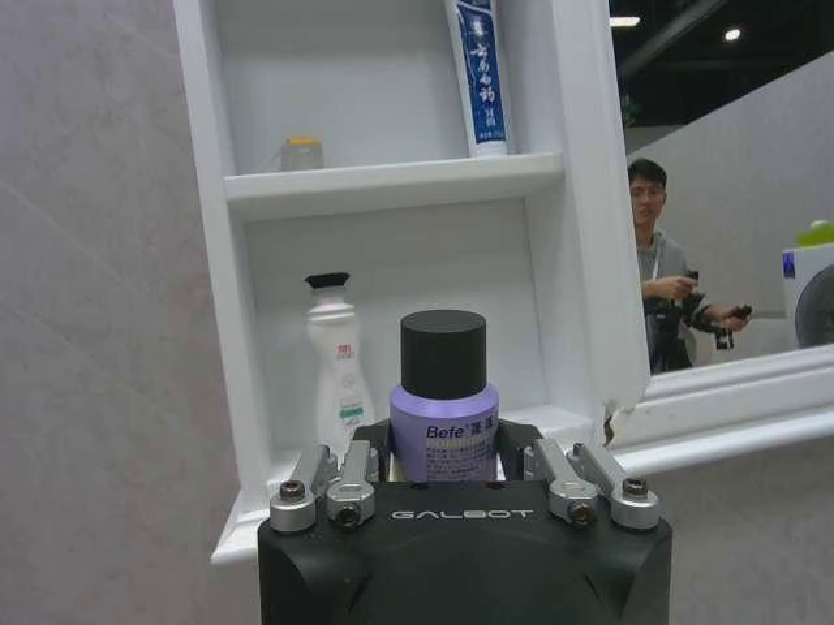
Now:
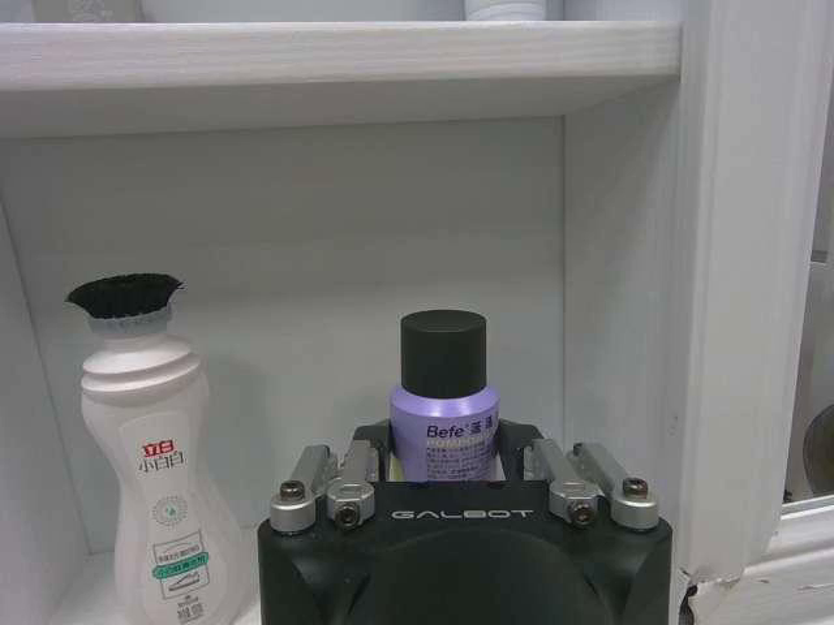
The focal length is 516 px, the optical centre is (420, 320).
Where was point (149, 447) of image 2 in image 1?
[340, 347]
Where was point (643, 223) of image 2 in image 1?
[563, 239]
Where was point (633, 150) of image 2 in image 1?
[555, 207]
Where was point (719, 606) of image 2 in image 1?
[624, 425]
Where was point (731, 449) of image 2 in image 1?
[615, 337]
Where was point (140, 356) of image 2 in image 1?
[336, 304]
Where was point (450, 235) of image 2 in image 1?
[470, 261]
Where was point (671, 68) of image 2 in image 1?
[562, 170]
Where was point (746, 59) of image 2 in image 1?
[588, 165]
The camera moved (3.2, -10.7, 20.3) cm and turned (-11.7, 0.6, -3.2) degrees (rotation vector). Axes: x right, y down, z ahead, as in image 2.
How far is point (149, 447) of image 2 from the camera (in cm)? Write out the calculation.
In image 1: (340, 347)
Lens distortion: small
Without the rotation = (340, 347) rotated by (11.7, -0.6, 3.2) degrees = (335, 236)
Disparity in y = 236 − 447 = -211 px
Pixels from centre = 236 − 320 = -84 px
Depth = (focal length × move down − pixels from centre × move ahead) ÷ disparity = (516 × (-10.7) − (-84) × 20.3) ÷ (-211) = (-5521.2 − (-1705.2)) ÷ (-211) = -3816 ÷ (-211) = 18.1 cm
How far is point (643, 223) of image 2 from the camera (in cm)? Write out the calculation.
In image 1: (563, 239)
Lens distortion: small
Without the rotation = (563, 239) rotated by (11.7, -0.6, 3.2) degrees = (572, 135)
Disparity in y = 135 − 223 = -88 px
Pixels from centre = 135 − 320 = -185 px
Depth = (focal length × move down − pixels from centre × move ahead) ÷ disparity = (516 × (-10.7) − (-185) × 20.3) ÷ (-88) = (-5521.2 − (-3755.5)) ÷ (-88) = -1765.7 ÷ (-88) = 20.1 cm
